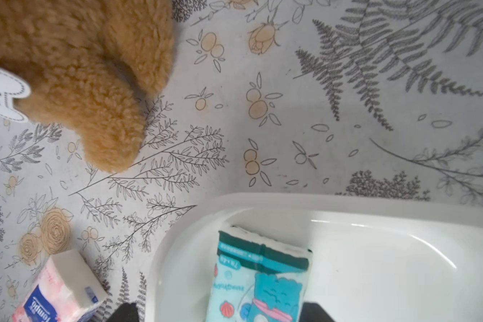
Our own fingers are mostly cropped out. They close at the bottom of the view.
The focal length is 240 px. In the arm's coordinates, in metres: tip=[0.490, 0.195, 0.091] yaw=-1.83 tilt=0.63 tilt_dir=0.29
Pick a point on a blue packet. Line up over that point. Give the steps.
Blue packet: pixel (261, 269)
Where the gripper would land: (244, 285)
Error right in the image ≈ 0.009 m
Error up in the image ≈ 0.009 m
Image right, in the arm's axes = (cos(yaw), sin(yaw)) = (cos(-1.83), sin(-1.83)) = (-0.256, -0.967)
Image up, in the arm's axes = (-sin(yaw), cos(yaw)) = (0.967, -0.256)
Move = error right · image right + error up · image up = 0.009 · (-0.256, -0.967) + 0.009 · (0.967, -0.256) = (0.006, -0.011) m
Target = tip + move = (0.490, 0.195) + (0.006, -0.011) = (0.496, 0.184) m
Length of the move = √(0.006² + (-0.011)²) = 0.013 m
Lined up to begin with (within 0.02 m)? 0.013 < 0.02, so yes
